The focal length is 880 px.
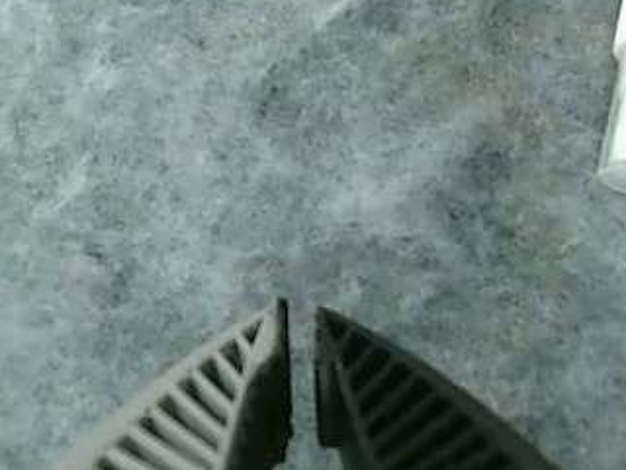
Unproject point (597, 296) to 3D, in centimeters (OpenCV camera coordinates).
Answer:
(4.7, 1.0, 14.4)

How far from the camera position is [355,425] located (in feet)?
0.350

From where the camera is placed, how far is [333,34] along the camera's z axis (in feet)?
0.504

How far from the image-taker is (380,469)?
9.9 cm

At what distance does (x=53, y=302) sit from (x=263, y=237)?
35 mm

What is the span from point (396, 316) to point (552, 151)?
38 mm

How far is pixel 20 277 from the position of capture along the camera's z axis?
0.148 m

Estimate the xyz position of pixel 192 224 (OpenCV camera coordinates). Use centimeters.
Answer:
(-2.0, -0.2, 14.8)

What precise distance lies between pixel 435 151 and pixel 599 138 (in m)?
0.029

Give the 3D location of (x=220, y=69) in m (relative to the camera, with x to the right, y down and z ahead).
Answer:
(-0.016, -0.028, 0.153)

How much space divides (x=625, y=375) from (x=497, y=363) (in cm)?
2.2

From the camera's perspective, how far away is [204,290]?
0.480 ft

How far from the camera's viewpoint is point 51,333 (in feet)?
0.478

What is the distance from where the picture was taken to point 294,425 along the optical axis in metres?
0.139

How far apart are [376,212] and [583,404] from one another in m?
0.046

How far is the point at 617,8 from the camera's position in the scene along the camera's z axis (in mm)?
154

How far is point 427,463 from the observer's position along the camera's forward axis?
99 mm

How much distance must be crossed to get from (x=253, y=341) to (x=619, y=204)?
0.067 metres
